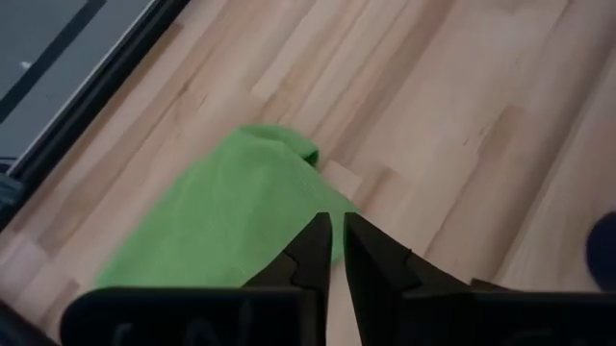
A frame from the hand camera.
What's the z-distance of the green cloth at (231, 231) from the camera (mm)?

About 281 millimeters.

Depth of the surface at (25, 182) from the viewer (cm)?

About 32.3 centimeters.

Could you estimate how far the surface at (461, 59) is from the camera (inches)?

About 14.3 inches.

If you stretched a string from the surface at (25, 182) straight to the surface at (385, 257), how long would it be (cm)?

About 40.3 centimeters.

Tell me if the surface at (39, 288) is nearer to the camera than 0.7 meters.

Yes.

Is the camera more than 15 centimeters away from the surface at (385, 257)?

No.

